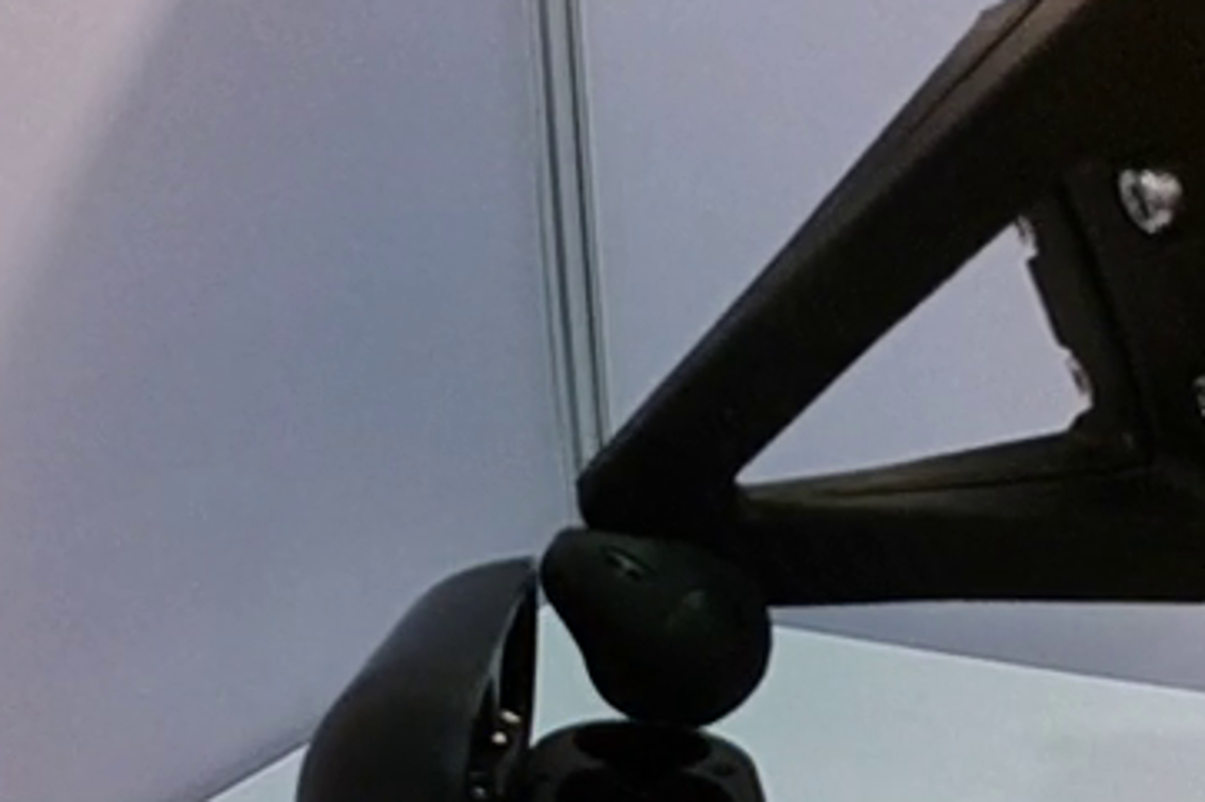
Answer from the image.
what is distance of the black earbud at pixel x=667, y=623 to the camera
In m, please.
~0.105 meters
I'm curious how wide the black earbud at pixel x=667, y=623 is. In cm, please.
~2.1 centimeters
